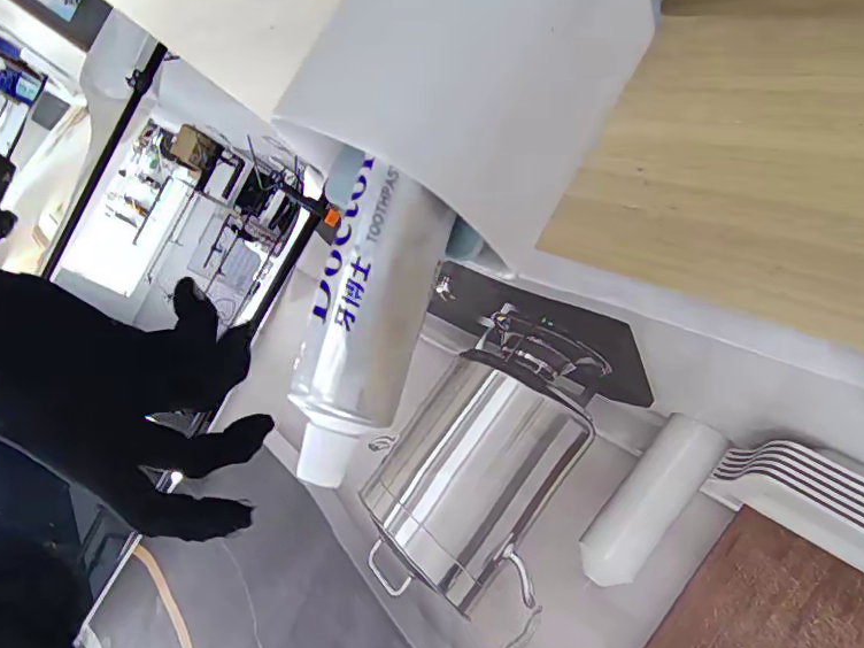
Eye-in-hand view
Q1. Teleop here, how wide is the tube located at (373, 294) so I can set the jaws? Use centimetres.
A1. 3.3 centimetres.

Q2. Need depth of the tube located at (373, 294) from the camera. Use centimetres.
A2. 18.7 centimetres.

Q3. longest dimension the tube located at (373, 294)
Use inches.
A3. 3.9 inches.

